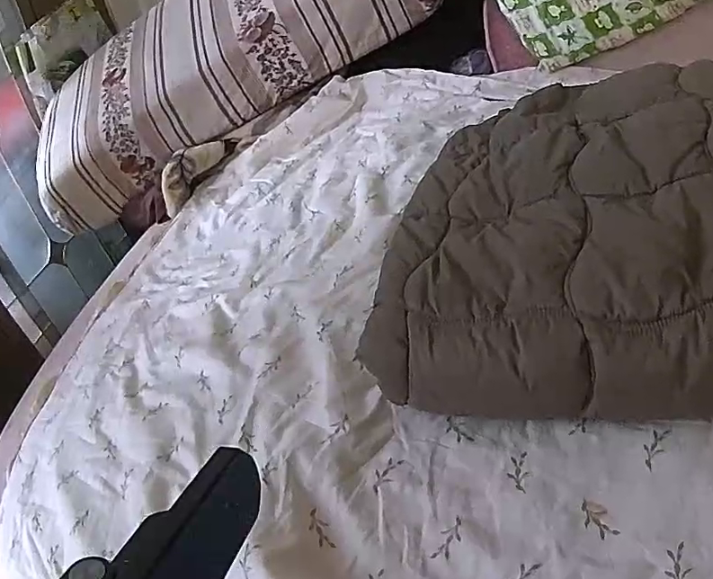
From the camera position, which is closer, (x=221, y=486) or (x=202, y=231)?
(x=221, y=486)

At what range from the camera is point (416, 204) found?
1.378 feet

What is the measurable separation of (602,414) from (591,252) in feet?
0.298

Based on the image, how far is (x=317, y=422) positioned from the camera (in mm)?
362

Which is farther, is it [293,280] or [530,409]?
[293,280]

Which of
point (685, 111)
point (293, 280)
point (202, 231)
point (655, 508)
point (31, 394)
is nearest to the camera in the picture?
point (655, 508)

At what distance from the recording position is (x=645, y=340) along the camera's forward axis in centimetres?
24.6

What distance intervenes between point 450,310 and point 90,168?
77.8 cm

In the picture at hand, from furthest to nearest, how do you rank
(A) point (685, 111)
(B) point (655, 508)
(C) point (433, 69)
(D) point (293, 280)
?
(C) point (433, 69) > (D) point (293, 280) > (A) point (685, 111) > (B) point (655, 508)

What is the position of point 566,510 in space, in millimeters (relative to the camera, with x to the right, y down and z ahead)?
(105, 117, 258)

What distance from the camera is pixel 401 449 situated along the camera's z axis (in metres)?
0.328

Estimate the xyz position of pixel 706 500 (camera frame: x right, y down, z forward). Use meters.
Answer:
(0.171, 0.110, 0.224)

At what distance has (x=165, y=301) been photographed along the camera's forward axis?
2.002 feet

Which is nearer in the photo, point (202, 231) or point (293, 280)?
point (293, 280)

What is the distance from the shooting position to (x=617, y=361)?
25.1cm

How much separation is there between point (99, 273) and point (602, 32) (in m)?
1.070

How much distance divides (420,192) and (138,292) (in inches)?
15.79

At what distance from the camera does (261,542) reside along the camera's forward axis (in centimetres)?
28.8

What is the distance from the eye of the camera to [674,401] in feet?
0.798

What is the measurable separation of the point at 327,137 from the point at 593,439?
0.621 metres

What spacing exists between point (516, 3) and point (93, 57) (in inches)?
31.31

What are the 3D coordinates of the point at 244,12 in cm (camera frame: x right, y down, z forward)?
(-19.6, -42.3, 77.8)

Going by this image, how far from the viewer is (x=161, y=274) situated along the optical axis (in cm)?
67.6
